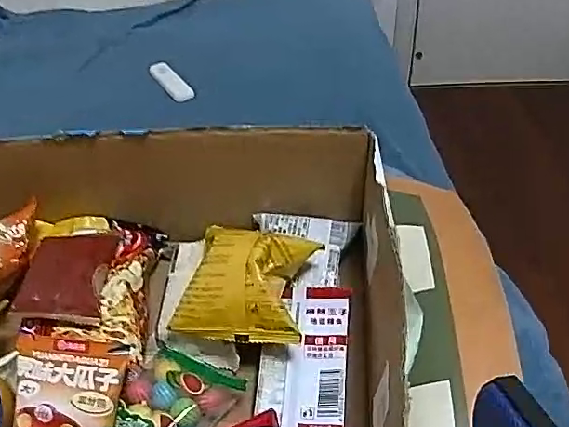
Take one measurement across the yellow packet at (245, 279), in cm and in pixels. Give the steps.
Actual size ≈ 7.0 cm
Edges: (234, 341), (255, 229)
Size in the image = √((255 − 234)² + (341 − 229)²) = 114 px
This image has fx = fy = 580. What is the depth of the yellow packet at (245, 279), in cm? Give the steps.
Distance from the camera = focal length × actual size / size in the image = 580 × 7.0 / 114 = 35.6 cm
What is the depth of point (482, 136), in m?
1.64
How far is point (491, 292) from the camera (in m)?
0.37
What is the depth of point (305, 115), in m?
1.13
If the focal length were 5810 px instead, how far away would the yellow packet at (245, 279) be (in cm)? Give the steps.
Distance from the camera = focal length × actual size / size in the image = 5810 × 7.0 / 114 = 356.8 cm
